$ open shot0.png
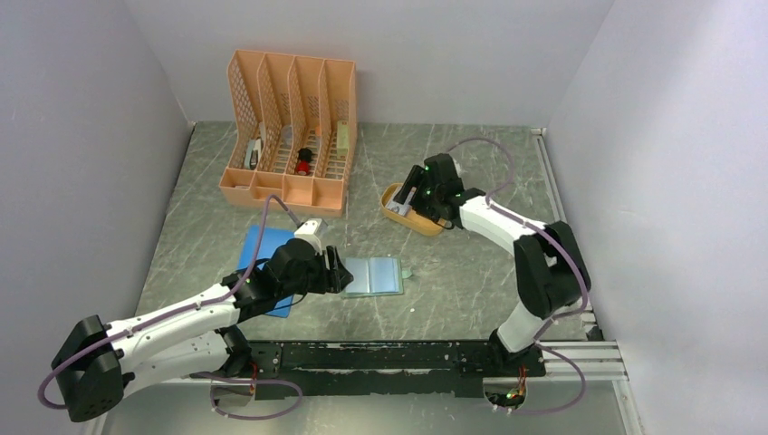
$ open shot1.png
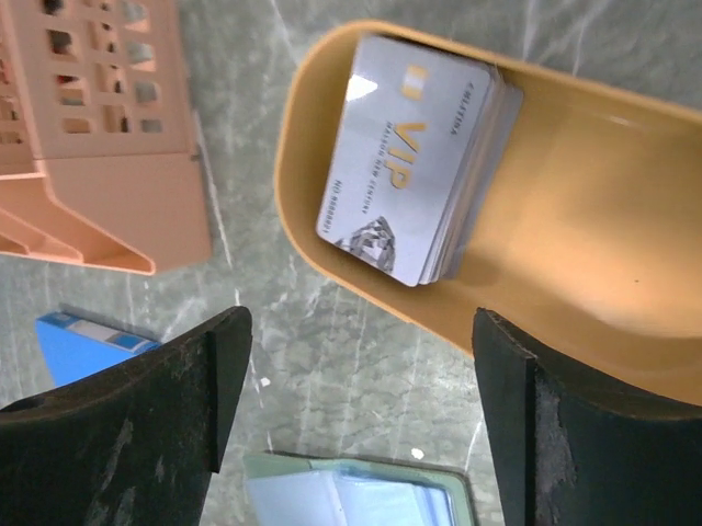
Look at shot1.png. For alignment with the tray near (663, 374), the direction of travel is right.
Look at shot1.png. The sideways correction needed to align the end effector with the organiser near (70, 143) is 14.7 cm to the left.
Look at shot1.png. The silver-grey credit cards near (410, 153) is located 7.0 cm from the end effector's fingertips.
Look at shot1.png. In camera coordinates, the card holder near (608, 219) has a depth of 18.0 cm.
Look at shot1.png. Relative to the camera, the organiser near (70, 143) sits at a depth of 23.2 cm.
